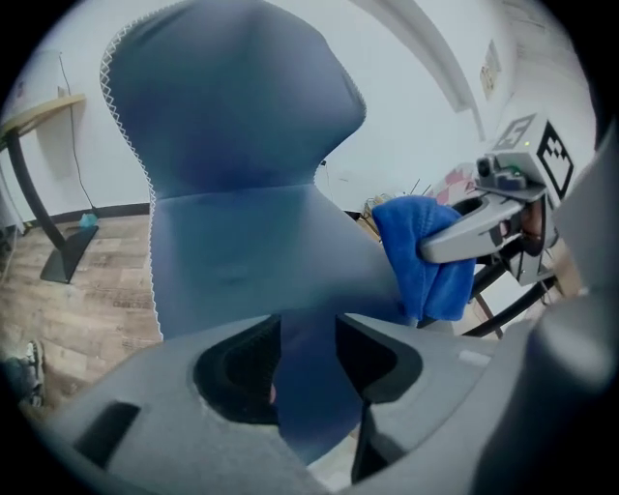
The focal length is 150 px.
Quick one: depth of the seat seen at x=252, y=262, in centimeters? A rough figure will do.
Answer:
roughly 17 cm
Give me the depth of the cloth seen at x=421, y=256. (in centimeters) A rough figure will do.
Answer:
roughly 12 cm
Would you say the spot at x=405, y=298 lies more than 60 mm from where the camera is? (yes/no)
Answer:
yes
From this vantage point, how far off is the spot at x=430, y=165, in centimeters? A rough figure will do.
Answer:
roughly 101 cm
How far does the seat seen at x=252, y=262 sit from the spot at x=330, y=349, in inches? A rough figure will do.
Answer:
roughly 5 in
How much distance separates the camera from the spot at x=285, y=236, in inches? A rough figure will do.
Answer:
roughly 9 in
